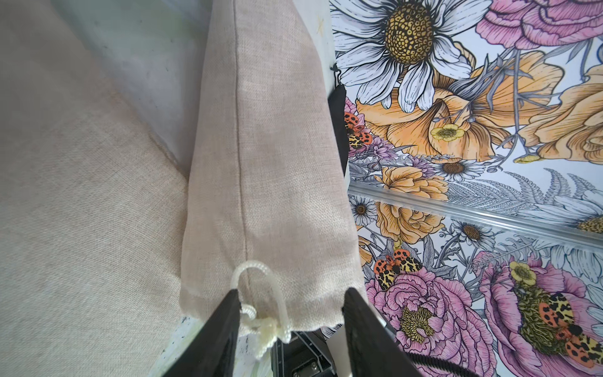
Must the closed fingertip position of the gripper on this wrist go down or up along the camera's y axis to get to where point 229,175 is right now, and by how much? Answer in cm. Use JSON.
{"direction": "up", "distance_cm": 5.4}

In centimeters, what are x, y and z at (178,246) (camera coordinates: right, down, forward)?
(-9.0, 4.6, 16.4)

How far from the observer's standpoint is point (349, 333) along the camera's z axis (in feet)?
0.301

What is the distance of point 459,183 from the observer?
0.653 m

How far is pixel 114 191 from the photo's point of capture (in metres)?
0.118

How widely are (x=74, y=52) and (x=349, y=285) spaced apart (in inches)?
6.71

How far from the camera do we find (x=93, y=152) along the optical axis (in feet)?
0.347

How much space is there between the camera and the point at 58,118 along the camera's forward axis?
0.305ft

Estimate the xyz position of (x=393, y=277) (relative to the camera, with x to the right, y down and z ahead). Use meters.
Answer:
(0.342, 0.308, 0.732)

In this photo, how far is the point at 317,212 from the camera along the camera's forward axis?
0.124 m

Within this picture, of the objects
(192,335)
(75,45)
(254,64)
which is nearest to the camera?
(75,45)

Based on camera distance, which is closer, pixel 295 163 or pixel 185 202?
pixel 295 163

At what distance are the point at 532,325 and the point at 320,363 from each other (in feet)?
2.455

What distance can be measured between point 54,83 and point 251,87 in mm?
86

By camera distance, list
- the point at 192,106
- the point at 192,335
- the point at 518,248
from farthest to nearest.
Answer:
the point at 518,248
the point at 192,335
the point at 192,106

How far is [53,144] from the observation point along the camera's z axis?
9.4 cm

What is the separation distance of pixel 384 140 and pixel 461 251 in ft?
1.491

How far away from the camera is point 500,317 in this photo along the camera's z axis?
2.007ft

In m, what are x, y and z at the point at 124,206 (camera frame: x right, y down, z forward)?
(-0.101, 0.013, 0.124)

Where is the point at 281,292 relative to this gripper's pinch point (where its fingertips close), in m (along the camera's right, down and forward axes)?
(-0.007, 0.003, 0.015)

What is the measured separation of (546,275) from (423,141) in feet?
1.763

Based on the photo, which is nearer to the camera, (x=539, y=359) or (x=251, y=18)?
(x=251, y=18)

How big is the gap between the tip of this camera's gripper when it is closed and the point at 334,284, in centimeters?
3.1

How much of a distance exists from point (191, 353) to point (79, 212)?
9.6 cm

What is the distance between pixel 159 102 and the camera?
135mm

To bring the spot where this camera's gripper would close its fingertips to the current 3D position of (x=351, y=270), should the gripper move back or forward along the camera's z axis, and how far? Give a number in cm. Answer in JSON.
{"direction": "forward", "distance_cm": 2.8}
